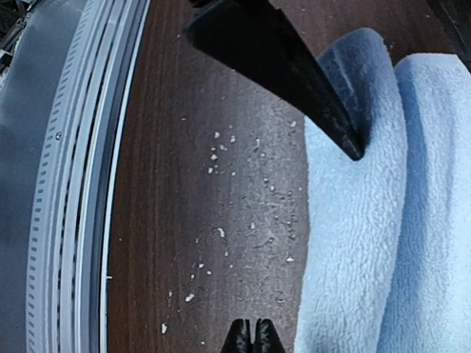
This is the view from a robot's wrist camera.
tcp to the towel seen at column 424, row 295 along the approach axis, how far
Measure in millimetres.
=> 16 mm
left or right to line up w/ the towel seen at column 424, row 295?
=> Right
